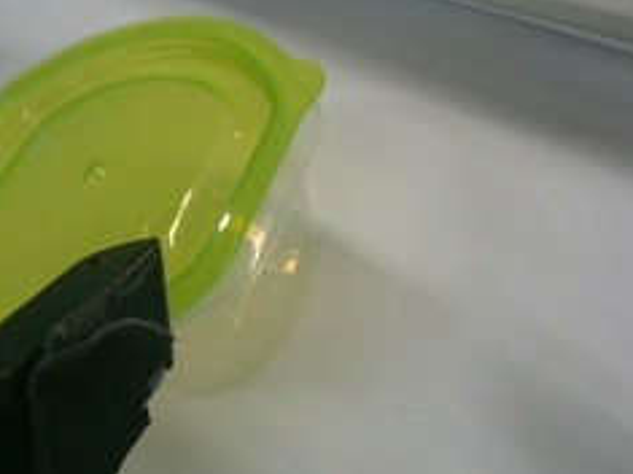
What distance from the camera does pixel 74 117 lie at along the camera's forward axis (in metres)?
0.18

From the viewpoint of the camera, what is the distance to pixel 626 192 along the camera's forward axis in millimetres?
159

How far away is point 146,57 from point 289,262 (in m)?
0.07

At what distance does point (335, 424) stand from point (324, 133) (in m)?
0.10

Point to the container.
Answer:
(106, 184)

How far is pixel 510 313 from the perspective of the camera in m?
0.15

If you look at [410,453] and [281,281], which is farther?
[281,281]

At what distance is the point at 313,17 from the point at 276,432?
173 mm

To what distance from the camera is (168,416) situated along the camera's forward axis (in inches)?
6.81

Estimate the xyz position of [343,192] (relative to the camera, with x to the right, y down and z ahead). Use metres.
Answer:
(0.010, -0.015, 0.195)

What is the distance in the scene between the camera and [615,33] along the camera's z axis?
18.0cm

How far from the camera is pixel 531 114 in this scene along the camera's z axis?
7.28 inches

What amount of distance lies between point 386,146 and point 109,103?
0.09m

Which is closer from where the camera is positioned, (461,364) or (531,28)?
(461,364)

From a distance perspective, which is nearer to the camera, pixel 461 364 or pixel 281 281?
pixel 461 364

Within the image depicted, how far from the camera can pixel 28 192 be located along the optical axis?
0.17 m

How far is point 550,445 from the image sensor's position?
134 millimetres

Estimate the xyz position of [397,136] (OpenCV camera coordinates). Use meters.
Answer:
(0.028, -0.035, 0.200)
